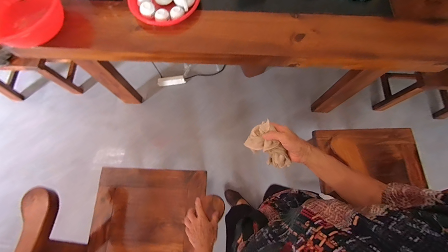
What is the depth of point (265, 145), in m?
0.464
